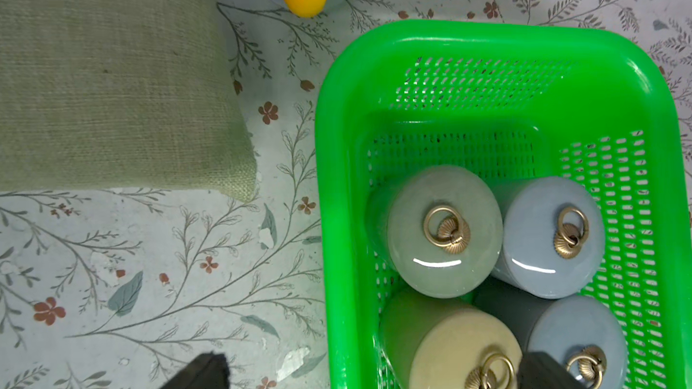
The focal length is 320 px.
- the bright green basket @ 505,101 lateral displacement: 10.6 centimetres to the right.
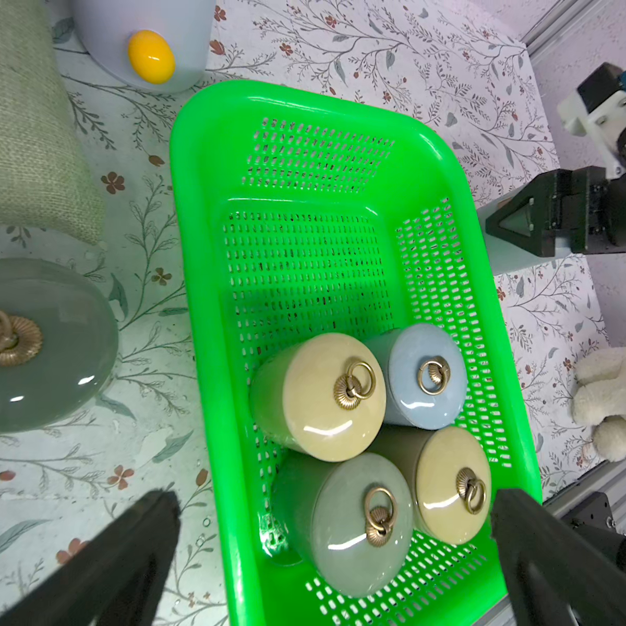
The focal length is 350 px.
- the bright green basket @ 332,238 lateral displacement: 1.5 centimetres to the left.
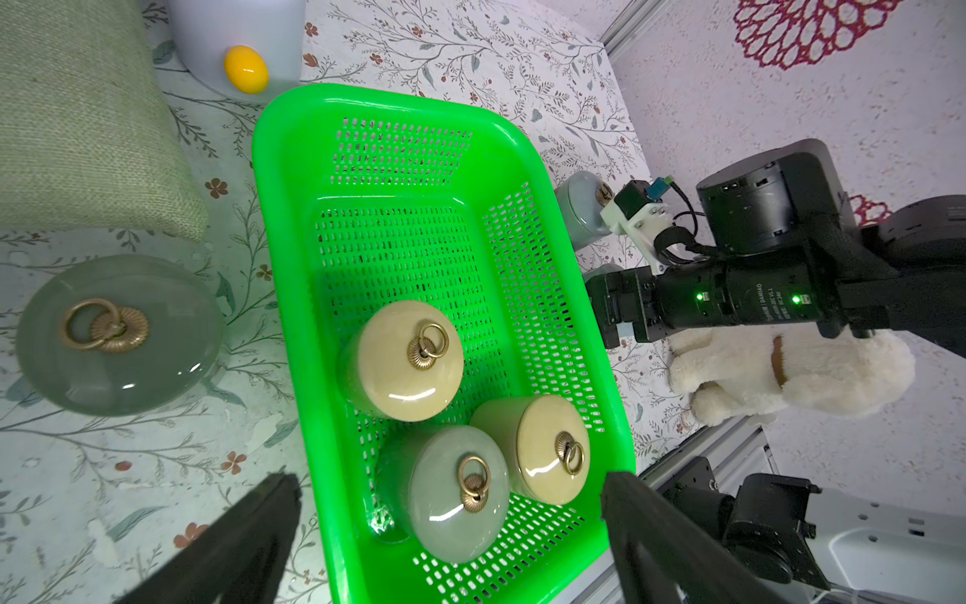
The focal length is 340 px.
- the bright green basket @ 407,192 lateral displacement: 5.9 centimetres to the left.
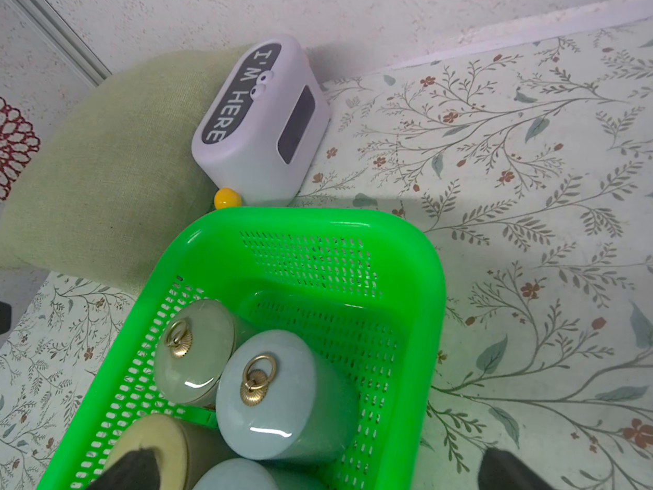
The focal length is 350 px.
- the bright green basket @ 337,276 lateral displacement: 1.6 centimetres to the right.
